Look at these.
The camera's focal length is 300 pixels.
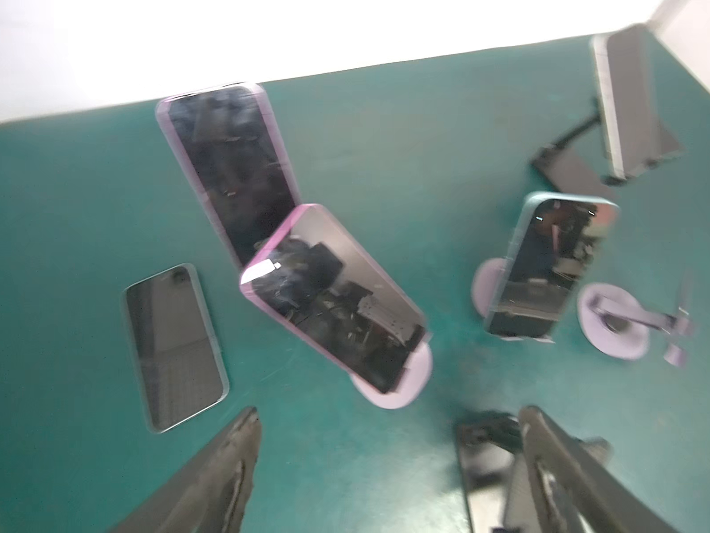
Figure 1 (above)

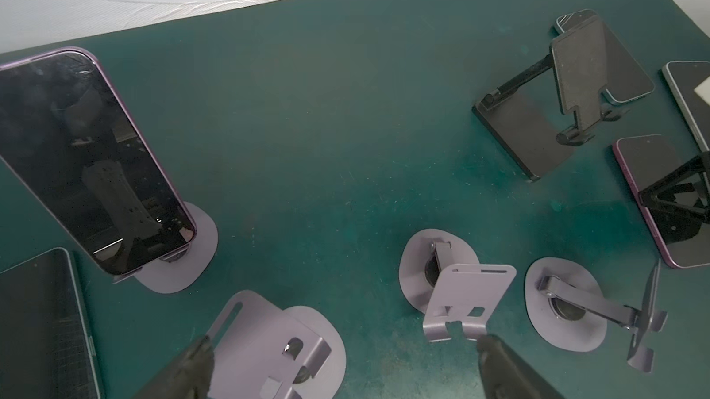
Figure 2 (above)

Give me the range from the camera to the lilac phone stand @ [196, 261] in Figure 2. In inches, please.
11.8

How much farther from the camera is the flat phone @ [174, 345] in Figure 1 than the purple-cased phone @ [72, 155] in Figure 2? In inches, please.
4.5

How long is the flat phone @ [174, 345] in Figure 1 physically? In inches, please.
5.9

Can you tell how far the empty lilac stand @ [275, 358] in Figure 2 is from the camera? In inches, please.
7.9

